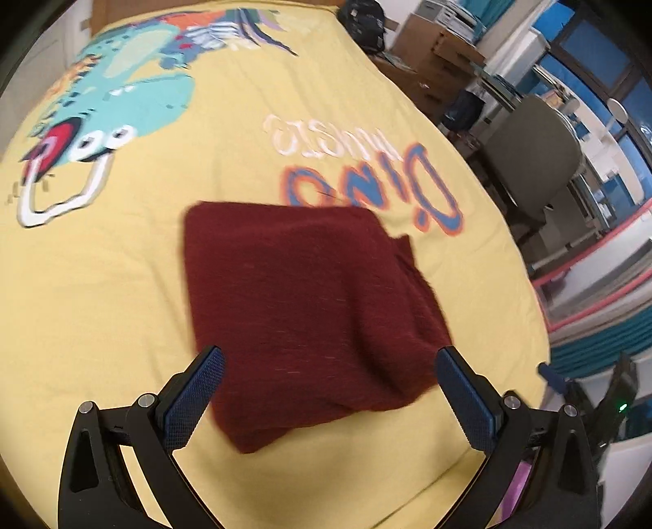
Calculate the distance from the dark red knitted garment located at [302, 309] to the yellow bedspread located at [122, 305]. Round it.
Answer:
around 20 cm
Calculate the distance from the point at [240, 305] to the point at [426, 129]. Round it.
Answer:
around 67 cm
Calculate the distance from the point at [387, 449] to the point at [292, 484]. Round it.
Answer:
around 12 cm
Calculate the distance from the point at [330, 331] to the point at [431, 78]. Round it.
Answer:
around 178 cm
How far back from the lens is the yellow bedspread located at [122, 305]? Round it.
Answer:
around 21 cm
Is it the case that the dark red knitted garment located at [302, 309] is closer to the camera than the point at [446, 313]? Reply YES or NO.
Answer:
YES
